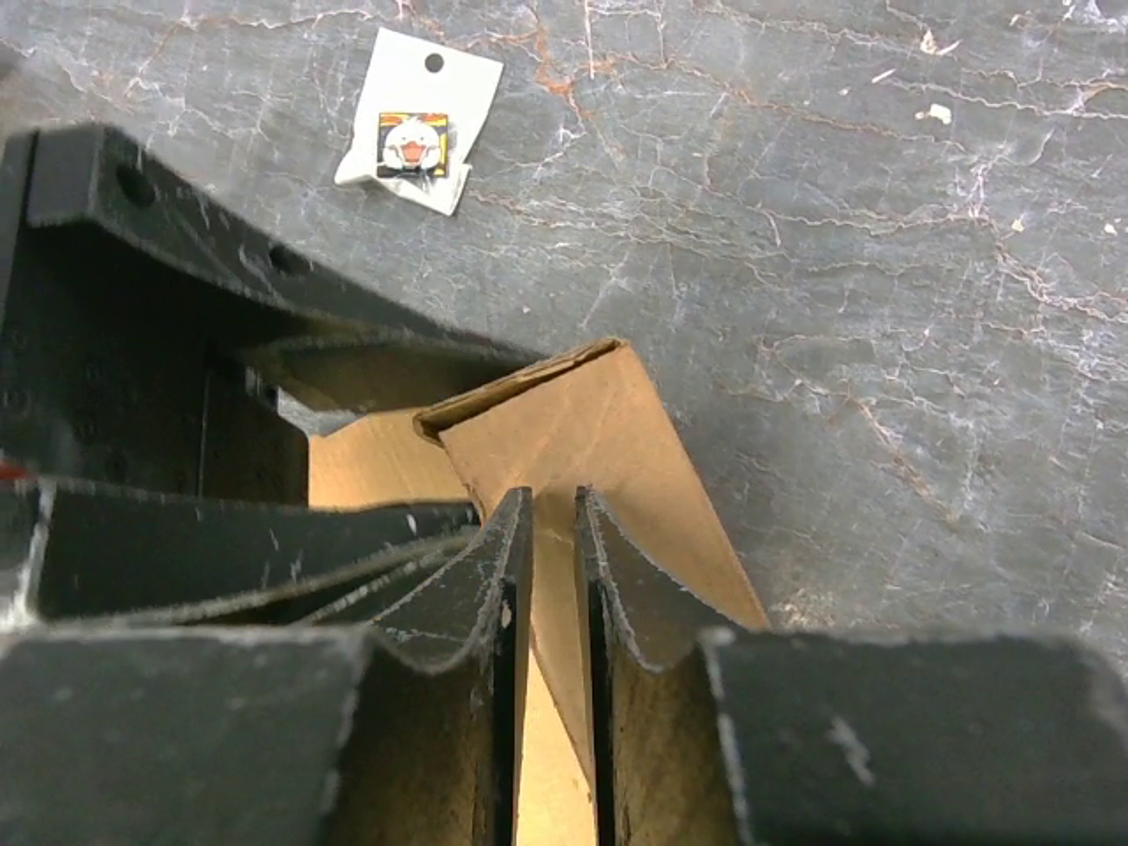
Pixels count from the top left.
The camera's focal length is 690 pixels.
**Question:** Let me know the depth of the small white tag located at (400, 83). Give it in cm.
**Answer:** Approximately 27.1 cm.

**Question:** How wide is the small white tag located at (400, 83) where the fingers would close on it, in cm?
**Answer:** Approximately 4.9 cm.

